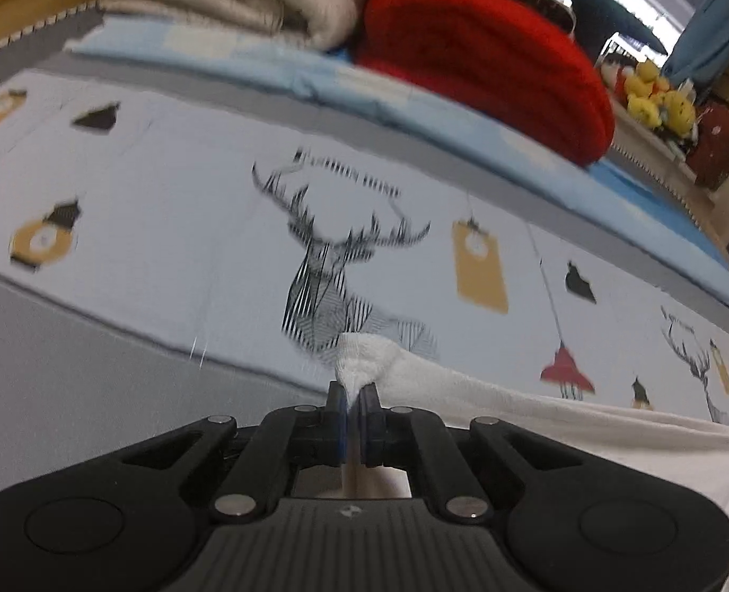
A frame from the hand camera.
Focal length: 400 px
Query: distance from camera to the point at <266, 317> (cm)? A rough figure will do. Format: JSON
Result: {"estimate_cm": 28}
Query: Given 30 cm, is the point at <611, 298> nearer the camera than that? Format: JSON
Result: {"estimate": false}
Query: Which lies at the greater depth: the point at <145, 131> or the point at <243, 285>? Format: JSON
Result: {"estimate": "point at <145, 131>"}
